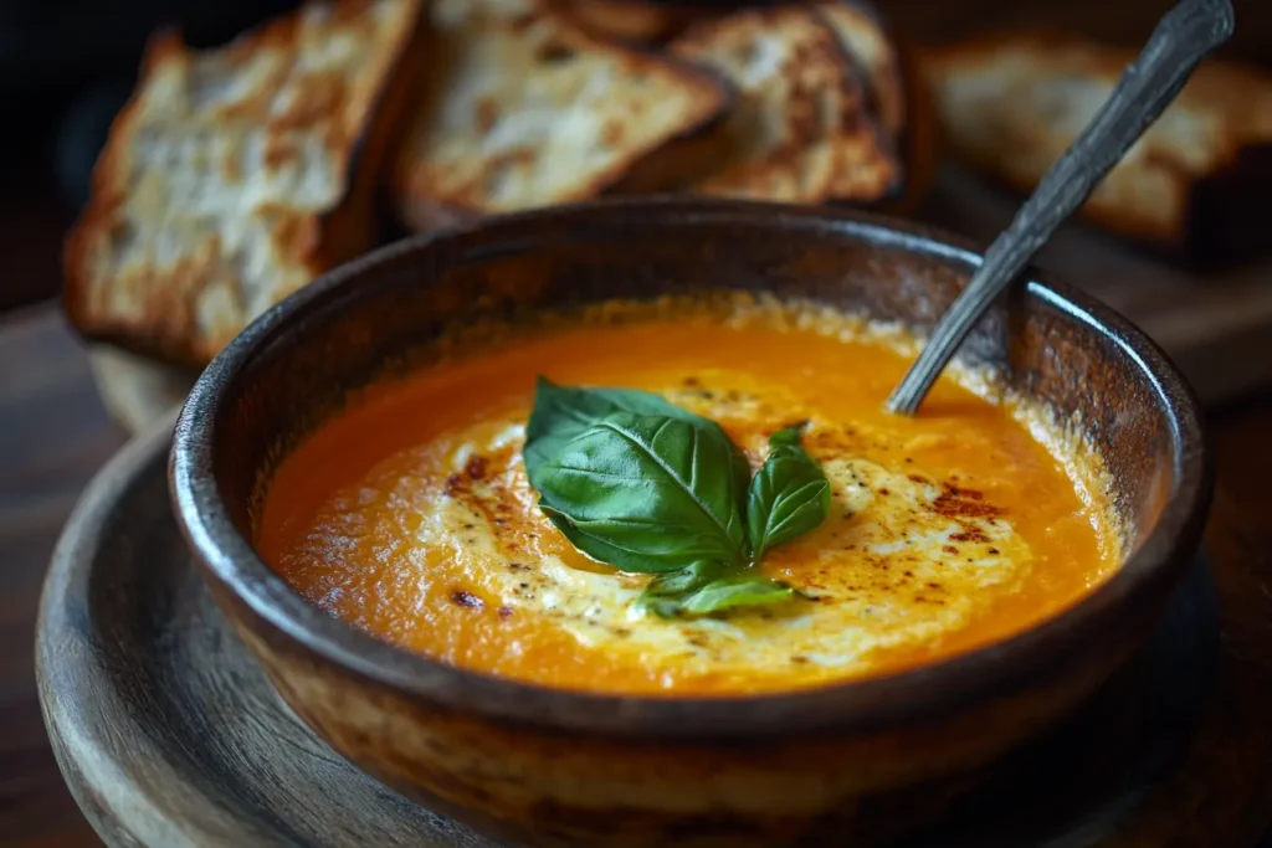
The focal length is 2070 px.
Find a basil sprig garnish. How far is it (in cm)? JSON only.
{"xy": [668, 494], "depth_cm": 33.6}
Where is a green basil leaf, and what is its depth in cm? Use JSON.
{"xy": [645, 491], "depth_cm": 33.8}
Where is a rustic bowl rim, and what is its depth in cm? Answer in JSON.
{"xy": [657, 708], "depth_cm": 27.1}
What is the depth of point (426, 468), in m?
0.37
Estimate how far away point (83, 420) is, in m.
0.47
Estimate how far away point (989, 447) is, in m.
0.37
